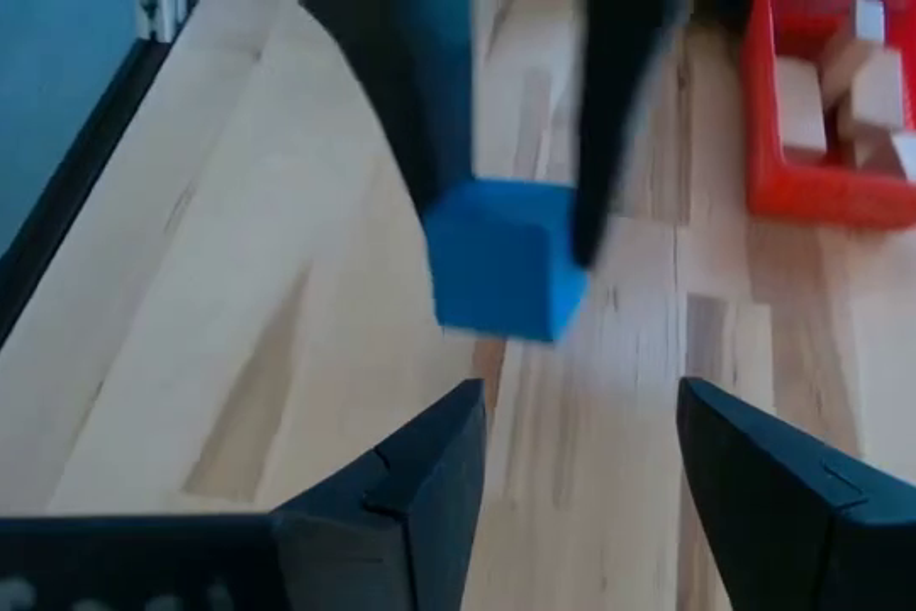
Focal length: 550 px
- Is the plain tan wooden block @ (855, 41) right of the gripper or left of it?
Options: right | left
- right
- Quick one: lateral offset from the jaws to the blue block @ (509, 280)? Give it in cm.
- left by 1.7 cm
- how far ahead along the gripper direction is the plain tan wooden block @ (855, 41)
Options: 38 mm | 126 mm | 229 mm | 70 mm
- 229 mm
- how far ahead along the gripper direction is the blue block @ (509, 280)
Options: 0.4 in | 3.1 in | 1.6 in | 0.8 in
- 0.8 in
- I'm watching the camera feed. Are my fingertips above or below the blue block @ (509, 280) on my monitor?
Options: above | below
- below
